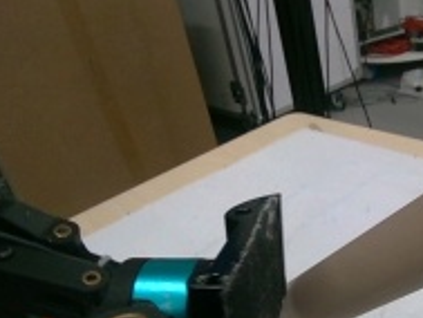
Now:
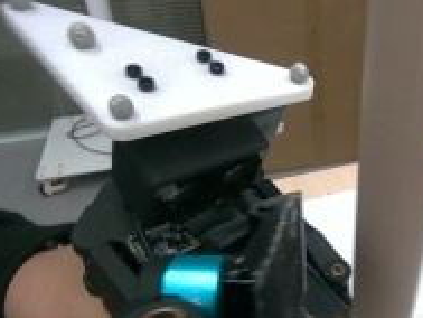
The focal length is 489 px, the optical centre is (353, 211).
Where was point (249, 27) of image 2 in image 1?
[13, 76]
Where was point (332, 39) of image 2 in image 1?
[117, 67]
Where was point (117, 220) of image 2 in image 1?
out of view
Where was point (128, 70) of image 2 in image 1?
out of view
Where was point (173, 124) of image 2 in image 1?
out of view
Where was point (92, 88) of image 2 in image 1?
out of view
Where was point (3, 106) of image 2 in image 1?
out of view
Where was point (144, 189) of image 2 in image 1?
out of view
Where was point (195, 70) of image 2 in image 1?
out of view
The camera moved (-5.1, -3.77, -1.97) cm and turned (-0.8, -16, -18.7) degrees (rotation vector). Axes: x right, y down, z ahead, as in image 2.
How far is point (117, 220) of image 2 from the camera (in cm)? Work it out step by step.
In image 1: out of view, so can't triangulate
Depth ≈ 16.4 cm
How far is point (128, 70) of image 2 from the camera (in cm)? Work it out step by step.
In image 1: out of view, so can't triangulate
Depth ≈ 14.0 cm
